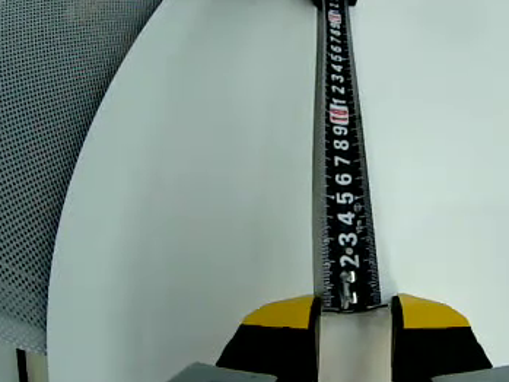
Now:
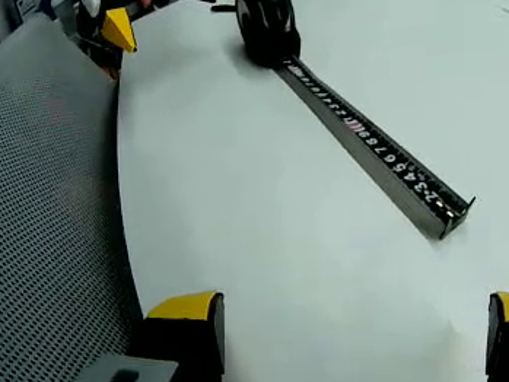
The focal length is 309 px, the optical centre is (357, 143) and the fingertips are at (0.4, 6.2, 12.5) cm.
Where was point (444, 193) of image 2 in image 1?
[363, 245]
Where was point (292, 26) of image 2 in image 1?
out of view
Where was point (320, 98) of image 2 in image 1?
[330, 60]
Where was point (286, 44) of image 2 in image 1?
out of view
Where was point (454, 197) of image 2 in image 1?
[368, 256]
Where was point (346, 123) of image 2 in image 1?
[332, 103]
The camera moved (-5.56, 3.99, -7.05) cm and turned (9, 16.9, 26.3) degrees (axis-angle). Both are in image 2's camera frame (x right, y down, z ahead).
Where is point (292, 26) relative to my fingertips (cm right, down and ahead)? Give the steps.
In image 1: out of view, so can't triangulate
Depth ~ 29.2 cm
Right of the camera ~ -6.6 cm
Down from the camera ~ -11.8 cm
From the fingertips = (right, down, depth) - fingertips = (-6.6, -11.8, 29.2) - (0.4, 6.2, 12.5) = (-7.0, -18.0, 16.7) cm
Would the fingertips close on that exact spot? no
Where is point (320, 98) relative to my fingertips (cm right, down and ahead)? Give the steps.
In image 1: (330, 60)
Lens distortion: small
Without the rotation = (330, 60) rotated by (-9, -16.9, -26.3) degrees = (212, 147)
Shift in x = 212 - 320 = -108 px
Pixels from centre = 212 - 357 = -145 px
Depth = (focal length * move right - pixels from centre * move ahead) / shift = (309 * (-5.56) - (-145) * (-7.05)) / (-108) = (-1718.04 - 1022.25) / (-108) = -2740.29 / (-108) = 25.4 cm
Right of the camera = (x - centre x) * depth / focal length = (320 - 357) * 25.4 / 309 = -3.0 cm
Down from the camera = (y - centre y) * depth / focal length = (98 - 143) * 25.4 / 309 = -3.7 cm
From the fingertips = (right, down, depth) - fingertips = (-3.0, -3.7, 25.4) - (0.4, 6.2, 12.5) = (-3.4, -9.9, 12.9) cm
Would the fingertips close on that exact spot? no
